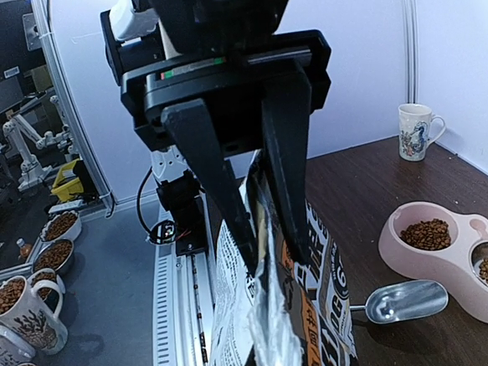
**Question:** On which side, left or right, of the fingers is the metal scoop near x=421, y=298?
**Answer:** right

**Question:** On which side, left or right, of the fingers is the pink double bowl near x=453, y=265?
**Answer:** right

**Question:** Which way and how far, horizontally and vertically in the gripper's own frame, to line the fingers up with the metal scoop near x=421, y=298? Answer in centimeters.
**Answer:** 20.0 cm to the right, 17.7 cm down

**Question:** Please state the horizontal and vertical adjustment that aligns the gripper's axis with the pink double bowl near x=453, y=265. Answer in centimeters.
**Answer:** 27.4 cm to the right, 16.1 cm down

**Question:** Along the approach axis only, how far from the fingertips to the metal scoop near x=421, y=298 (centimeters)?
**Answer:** approximately 18.4 cm

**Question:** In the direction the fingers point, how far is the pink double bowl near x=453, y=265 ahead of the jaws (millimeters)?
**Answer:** approximately 226 mm

